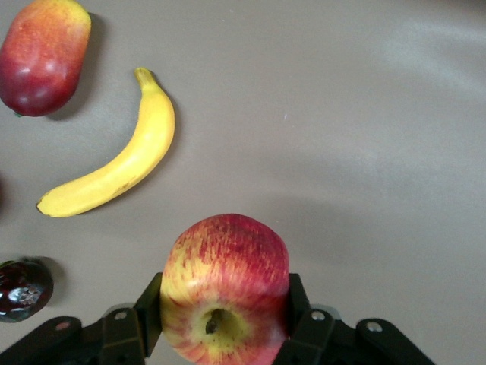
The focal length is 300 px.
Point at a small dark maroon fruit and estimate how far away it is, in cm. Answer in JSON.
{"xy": [22, 289], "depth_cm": 30.2}
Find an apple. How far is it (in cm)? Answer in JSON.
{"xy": [225, 292], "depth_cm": 12.4}
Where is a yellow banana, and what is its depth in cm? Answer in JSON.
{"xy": [114, 164], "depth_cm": 29.9}
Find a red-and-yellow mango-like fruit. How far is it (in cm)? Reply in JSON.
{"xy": [42, 53], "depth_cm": 26.8}
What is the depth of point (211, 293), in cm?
12.4
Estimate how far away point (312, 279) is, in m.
0.367
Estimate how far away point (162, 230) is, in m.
0.348
